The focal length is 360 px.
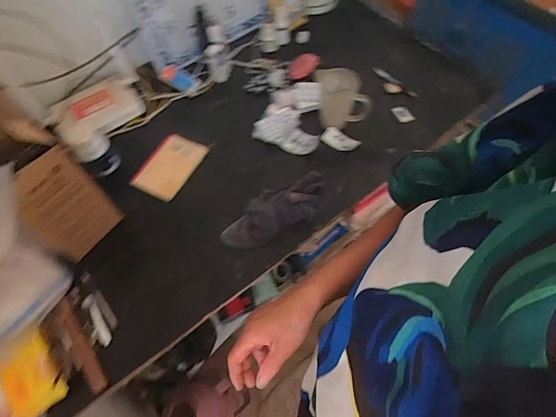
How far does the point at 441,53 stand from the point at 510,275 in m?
0.933

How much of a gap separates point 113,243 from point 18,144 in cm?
27.1

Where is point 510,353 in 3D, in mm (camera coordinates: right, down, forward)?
(116, 73, 182)

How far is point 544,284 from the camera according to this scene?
185 millimetres

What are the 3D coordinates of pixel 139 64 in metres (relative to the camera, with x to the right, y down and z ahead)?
(-0.366, -0.382, 0.967)

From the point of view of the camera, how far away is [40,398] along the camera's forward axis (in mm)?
585

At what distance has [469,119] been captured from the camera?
87.8 centimetres

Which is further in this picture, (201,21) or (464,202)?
(201,21)

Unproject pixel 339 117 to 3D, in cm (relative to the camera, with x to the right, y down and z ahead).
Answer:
(13.9, -20.6, 82.8)

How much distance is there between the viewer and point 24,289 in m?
0.588

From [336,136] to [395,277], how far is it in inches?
23.33

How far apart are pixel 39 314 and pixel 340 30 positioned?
108.8 centimetres

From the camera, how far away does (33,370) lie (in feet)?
1.959

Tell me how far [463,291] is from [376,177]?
2.034ft

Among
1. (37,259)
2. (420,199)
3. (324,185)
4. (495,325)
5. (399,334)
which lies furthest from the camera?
(324,185)

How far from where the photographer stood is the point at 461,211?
26.2 cm

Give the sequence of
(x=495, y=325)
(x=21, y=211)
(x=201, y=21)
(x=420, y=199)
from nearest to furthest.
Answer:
(x=495, y=325), (x=420, y=199), (x=21, y=211), (x=201, y=21)

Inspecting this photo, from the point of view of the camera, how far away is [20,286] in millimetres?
581

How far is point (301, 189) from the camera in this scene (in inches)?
29.56

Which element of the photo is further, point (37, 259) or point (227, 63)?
point (227, 63)

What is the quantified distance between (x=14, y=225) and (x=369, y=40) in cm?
113.4

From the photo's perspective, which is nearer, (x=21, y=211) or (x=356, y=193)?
(x=21, y=211)

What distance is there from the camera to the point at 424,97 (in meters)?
0.918
